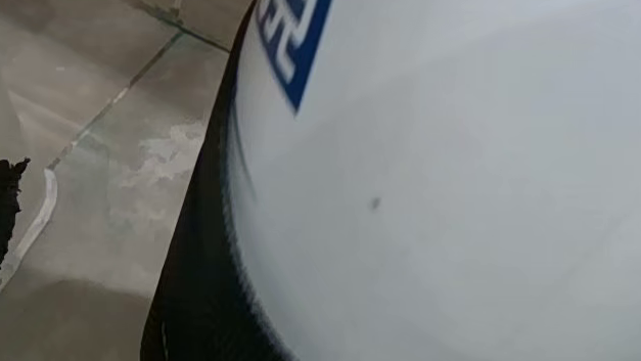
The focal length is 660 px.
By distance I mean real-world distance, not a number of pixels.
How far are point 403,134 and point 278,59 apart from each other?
0.015 meters

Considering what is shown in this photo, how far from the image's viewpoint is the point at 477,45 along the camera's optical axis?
0.164 feet

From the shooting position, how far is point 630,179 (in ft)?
0.171

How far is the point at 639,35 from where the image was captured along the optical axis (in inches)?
1.89

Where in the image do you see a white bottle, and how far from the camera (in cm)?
(520, 162), 5.2 cm

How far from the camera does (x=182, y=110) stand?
349 millimetres

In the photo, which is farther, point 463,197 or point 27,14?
point 27,14

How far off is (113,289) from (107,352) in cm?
2.9

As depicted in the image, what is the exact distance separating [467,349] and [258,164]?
26 mm

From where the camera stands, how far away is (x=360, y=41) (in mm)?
54

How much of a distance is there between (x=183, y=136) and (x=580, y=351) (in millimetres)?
293

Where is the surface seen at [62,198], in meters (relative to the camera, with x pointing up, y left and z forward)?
(-0.008, 0.117, 0.287)

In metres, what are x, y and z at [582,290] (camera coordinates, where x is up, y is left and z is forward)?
(-0.009, -0.021, 0.058)

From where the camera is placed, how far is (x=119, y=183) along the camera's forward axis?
11.87 inches

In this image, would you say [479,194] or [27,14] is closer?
[479,194]

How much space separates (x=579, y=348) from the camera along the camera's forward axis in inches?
2.45

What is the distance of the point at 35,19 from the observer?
379mm
